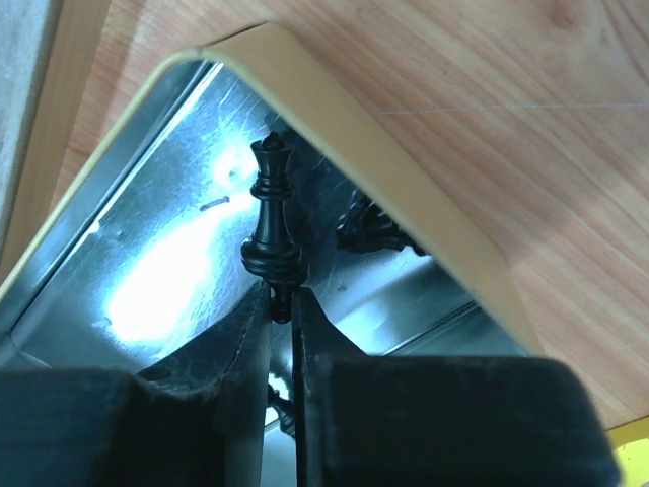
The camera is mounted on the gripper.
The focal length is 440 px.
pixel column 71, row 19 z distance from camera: 103 mm
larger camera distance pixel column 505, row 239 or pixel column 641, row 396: pixel column 641, row 396
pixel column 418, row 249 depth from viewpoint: 138 mm
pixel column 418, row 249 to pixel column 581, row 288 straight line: 58 mm
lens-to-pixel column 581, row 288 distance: 148 mm
